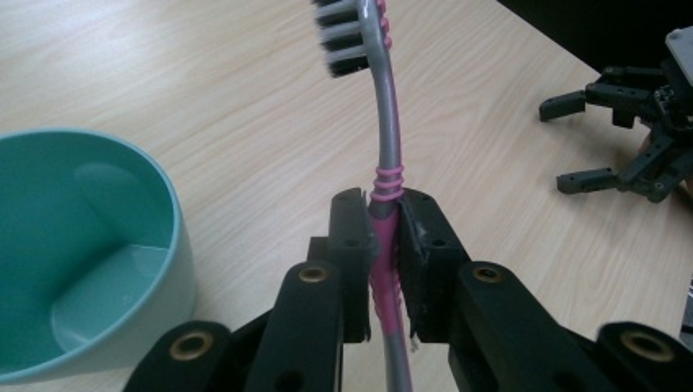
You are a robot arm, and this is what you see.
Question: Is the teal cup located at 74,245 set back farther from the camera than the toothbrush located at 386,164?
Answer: Yep.

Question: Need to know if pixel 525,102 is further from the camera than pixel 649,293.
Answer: Yep.

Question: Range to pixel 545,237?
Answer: 11.6 inches.

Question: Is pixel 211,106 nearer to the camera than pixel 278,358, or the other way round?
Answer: Pixel 278,358.

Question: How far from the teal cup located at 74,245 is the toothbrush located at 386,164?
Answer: 7.0 inches.

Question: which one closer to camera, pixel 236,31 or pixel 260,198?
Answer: Pixel 260,198.

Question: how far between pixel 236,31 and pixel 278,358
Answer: 13.2 inches.

